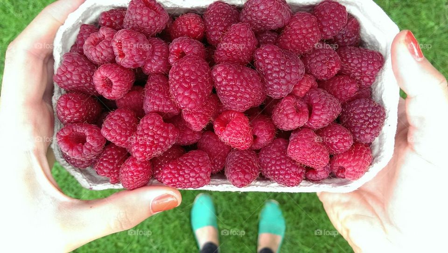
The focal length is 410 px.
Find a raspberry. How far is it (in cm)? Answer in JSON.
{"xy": [190, 82], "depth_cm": 18.1}
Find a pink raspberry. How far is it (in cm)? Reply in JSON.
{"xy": [277, 70], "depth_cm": 18.5}
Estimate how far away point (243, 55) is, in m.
0.191
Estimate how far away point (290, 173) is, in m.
0.202
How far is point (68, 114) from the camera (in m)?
0.202
